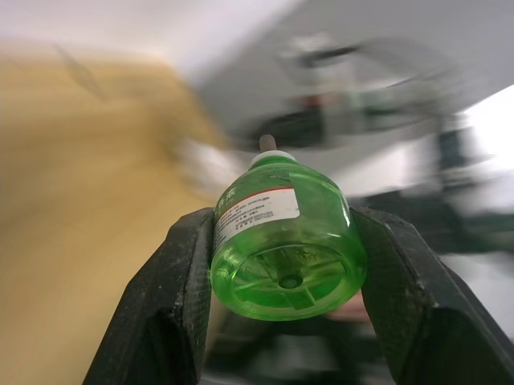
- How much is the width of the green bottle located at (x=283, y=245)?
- My estimate is 3.8 centimeters.
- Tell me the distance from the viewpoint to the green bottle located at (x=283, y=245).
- Depth: 7.5 centimeters.
